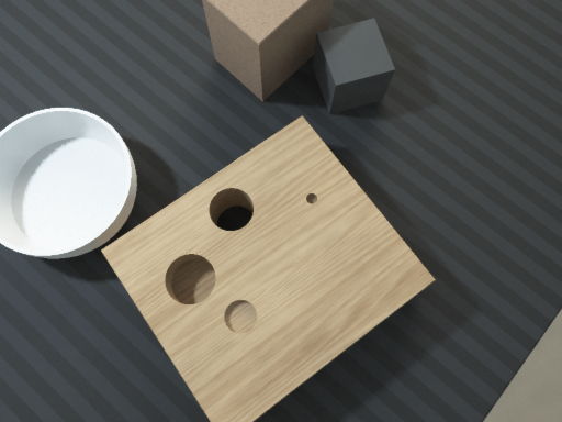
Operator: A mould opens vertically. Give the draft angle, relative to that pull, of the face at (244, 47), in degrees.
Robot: 0°
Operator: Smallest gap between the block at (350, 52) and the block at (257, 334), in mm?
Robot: 32 mm
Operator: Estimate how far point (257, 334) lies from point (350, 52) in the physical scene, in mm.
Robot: 207 mm
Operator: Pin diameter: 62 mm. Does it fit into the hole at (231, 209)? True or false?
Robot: false
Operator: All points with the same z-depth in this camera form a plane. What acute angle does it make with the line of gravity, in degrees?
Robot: 74°
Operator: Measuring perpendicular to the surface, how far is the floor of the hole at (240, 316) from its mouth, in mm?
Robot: 4 mm
